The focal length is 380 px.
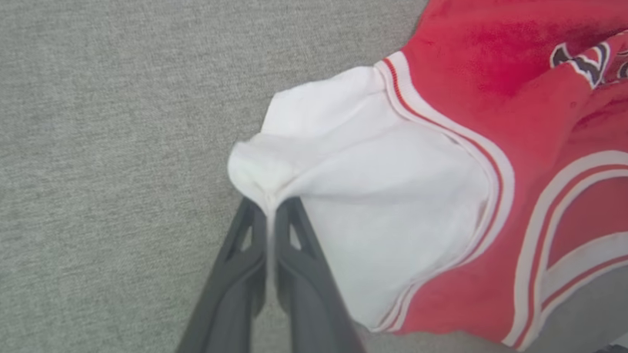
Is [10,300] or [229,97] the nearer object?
[10,300]

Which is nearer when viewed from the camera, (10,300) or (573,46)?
(10,300)

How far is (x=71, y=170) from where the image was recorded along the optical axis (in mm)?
149

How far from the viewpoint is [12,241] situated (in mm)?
137

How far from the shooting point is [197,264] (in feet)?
0.509

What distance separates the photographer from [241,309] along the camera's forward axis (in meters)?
0.067

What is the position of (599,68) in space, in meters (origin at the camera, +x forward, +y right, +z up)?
(0.202, 0.148, 0.056)

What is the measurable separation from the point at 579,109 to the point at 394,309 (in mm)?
140

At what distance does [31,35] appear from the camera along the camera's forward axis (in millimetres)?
159

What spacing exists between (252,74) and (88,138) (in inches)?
3.09

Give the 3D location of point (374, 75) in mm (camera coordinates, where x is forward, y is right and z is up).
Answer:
(180, 28, 47)

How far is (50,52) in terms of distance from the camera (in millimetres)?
159

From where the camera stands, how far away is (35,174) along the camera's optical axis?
145mm

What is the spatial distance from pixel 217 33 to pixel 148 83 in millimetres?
42

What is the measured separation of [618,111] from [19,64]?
0.314 meters

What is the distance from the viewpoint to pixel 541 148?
19.5cm

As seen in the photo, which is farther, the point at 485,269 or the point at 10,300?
the point at 485,269
